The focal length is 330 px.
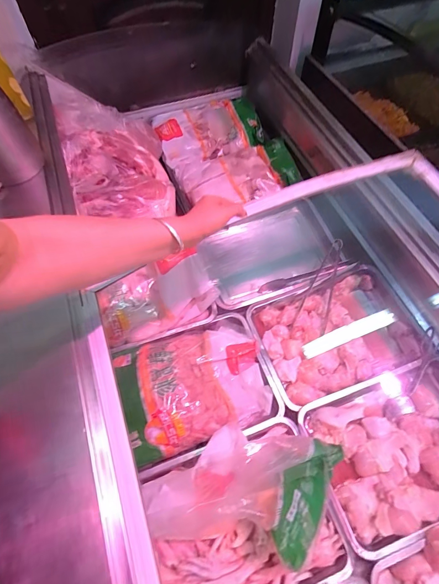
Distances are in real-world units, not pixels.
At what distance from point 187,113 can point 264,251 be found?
649mm

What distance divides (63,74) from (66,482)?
3.772 feet

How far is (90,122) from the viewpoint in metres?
1.033

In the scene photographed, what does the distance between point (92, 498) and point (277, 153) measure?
103.4 cm

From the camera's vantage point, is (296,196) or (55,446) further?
(296,196)

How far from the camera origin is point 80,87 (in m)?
1.109

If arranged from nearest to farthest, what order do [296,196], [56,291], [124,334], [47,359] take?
[56,291]
[47,359]
[296,196]
[124,334]

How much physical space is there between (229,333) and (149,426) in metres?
0.268

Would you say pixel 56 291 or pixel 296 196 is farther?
pixel 296 196

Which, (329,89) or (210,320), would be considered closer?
(210,320)

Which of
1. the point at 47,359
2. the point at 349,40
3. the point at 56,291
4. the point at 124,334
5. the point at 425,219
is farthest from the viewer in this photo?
the point at 349,40

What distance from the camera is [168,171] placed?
113.1 centimetres

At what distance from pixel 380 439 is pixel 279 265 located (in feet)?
1.679

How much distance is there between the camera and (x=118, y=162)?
97.8 cm

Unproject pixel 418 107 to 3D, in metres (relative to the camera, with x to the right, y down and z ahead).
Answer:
(0.735, -0.682, 1.219)

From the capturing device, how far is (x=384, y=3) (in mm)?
1104

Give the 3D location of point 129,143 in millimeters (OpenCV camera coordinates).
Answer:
(-276, -457, 1012)

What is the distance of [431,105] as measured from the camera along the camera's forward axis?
119.7 centimetres

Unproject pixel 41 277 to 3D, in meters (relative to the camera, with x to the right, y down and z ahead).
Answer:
(-0.191, -0.015, 0.353)

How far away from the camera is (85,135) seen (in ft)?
3.085

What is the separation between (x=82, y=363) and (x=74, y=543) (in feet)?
0.803

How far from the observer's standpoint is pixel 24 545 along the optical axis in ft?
1.398

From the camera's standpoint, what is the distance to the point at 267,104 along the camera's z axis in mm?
1167
